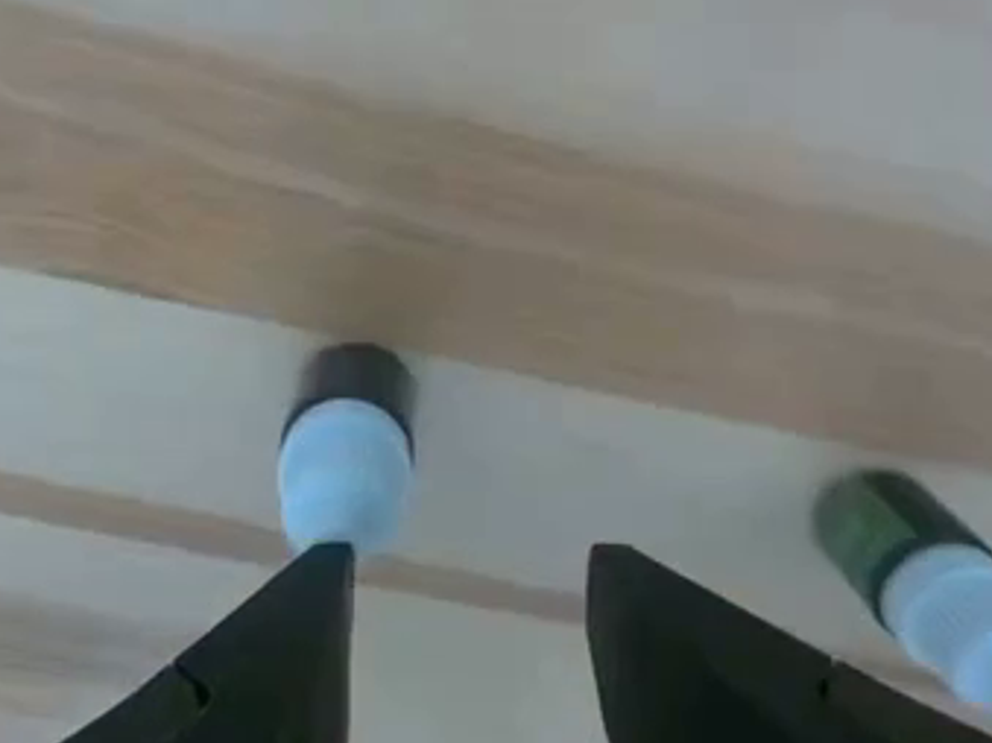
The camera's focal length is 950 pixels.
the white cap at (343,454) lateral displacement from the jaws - 15 mm left
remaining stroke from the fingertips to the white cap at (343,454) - 18 mm
